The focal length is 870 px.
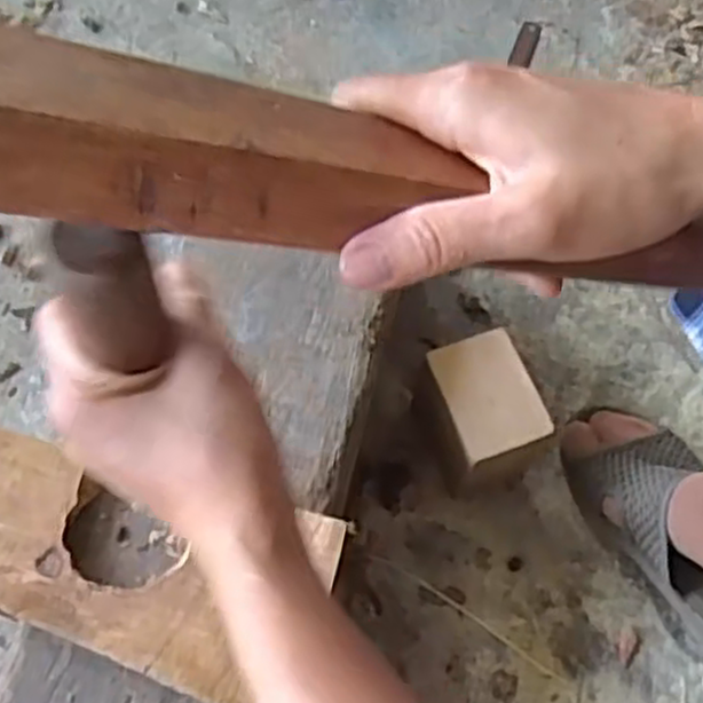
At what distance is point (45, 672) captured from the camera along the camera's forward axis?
466 millimetres

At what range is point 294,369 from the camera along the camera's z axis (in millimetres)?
540

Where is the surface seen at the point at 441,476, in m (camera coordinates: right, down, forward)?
(0.067, 0.094, 0.657)

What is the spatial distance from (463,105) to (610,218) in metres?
0.058

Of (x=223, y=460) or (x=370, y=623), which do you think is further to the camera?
(x=370, y=623)

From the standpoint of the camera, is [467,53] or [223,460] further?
[467,53]

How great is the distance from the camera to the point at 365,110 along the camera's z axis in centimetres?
29.1

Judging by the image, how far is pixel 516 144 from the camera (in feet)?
0.874

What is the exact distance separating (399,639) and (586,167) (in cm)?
43.2

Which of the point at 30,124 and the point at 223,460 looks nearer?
the point at 30,124

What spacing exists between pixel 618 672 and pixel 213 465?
1.374 ft

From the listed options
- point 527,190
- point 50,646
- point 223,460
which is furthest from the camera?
point 50,646

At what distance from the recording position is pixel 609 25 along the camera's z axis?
85.6 cm

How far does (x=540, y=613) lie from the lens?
61.9 cm

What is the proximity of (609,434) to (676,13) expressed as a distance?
18.43 inches

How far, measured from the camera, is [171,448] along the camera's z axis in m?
0.309

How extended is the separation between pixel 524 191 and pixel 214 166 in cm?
9.2

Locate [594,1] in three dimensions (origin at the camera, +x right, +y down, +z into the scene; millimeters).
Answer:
(246, -354, 872)

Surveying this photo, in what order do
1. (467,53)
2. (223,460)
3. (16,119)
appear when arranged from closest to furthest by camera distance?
(16,119)
(223,460)
(467,53)

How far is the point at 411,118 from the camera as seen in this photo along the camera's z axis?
0.283 metres

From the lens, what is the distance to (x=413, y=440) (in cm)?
66.4

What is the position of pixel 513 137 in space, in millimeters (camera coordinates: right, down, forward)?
(50, -66, 267)

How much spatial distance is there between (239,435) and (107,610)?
204 mm
